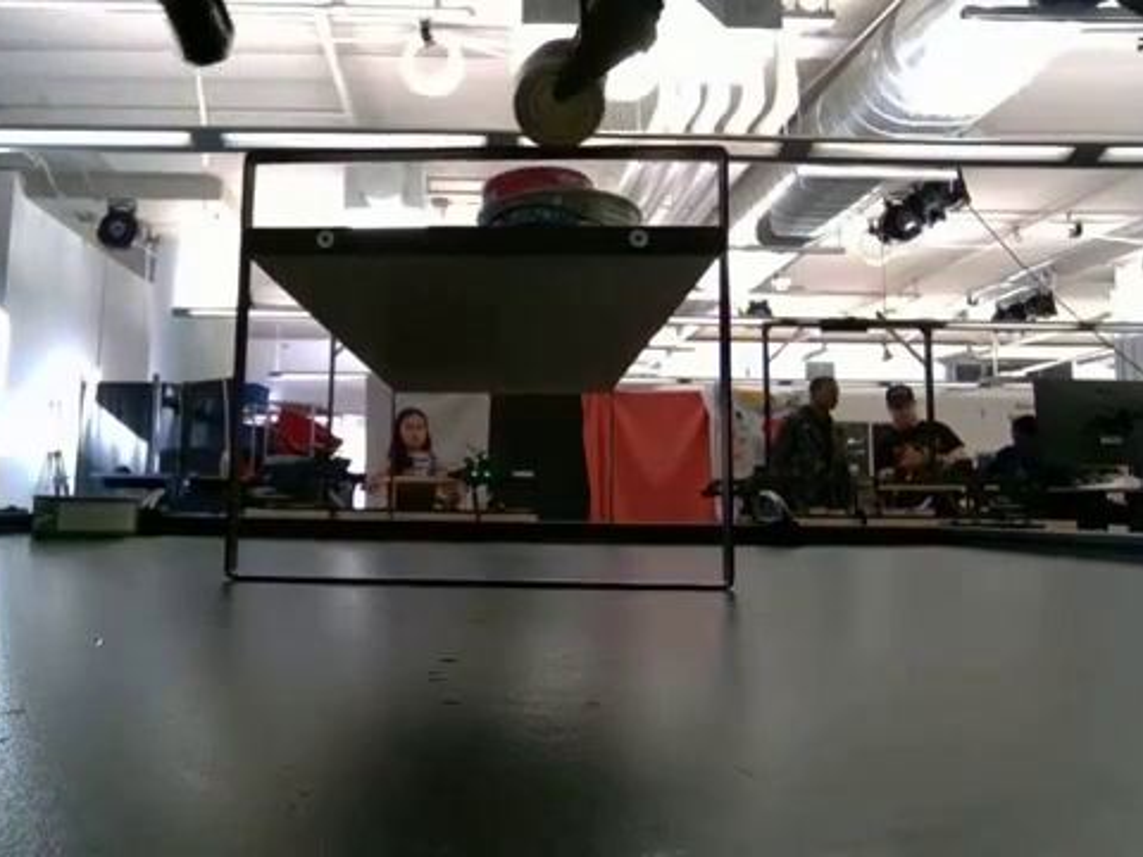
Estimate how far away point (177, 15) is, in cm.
34.8
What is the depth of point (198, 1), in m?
0.346
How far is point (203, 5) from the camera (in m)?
0.347
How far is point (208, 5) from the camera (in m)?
0.347
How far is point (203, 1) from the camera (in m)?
0.346
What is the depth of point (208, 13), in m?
0.349
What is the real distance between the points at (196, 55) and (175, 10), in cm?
2.0
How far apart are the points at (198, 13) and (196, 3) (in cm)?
0.4
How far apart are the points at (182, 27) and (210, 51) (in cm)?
1.5
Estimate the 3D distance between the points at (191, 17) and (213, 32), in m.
0.010
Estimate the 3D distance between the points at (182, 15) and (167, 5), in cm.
0.7
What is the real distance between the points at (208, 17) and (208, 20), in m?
0.001
